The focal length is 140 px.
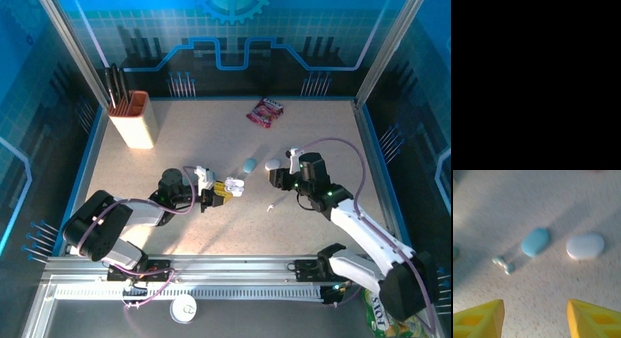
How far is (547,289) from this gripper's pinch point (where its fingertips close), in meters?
0.153

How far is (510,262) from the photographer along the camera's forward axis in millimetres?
288

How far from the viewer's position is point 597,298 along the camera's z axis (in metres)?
0.212

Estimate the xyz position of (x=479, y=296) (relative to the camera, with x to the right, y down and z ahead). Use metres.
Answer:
(-0.121, 0.090, 0.281)

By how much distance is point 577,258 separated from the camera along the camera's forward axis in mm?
234

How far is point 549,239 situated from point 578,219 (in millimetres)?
69

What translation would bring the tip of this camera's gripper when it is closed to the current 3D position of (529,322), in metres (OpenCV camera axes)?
(-0.011, 0.080, 0.138)

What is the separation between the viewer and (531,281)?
0.258 metres

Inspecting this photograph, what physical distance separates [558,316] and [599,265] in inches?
4.23

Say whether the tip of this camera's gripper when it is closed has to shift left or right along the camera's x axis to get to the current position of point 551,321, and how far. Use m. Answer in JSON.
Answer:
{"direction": "right", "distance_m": 0.025}

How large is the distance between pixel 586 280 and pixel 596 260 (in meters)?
0.038

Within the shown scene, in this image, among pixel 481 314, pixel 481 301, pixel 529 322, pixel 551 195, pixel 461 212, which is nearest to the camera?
pixel 481 314

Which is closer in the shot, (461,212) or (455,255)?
(455,255)

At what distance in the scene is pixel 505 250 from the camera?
0.305 m

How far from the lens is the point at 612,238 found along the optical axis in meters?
0.240

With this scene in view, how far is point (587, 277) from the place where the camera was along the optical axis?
9.01 inches

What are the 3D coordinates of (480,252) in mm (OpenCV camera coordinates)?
(-136, -3, 327)

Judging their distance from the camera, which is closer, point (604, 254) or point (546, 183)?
point (604, 254)

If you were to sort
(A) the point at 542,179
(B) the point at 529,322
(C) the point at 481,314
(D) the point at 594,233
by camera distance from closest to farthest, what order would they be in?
1. (C) the point at 481,314
2. (B) the point at 529,322
3. (D) the point at 594,233
4. (A) the point at 542,179

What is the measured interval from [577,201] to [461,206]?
14.09 inches

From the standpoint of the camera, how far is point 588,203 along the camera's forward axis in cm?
28.2

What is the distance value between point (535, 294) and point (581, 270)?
9.0 centimetres

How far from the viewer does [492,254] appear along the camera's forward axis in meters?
0.313

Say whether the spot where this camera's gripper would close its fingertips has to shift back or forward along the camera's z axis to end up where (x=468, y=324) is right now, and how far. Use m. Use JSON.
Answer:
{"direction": "back", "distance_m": 0.022}

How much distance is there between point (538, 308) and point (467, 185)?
1.558ft

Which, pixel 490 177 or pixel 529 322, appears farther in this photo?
pixel 490 177

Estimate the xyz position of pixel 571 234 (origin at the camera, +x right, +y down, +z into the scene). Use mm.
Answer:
(67, -38, 268)
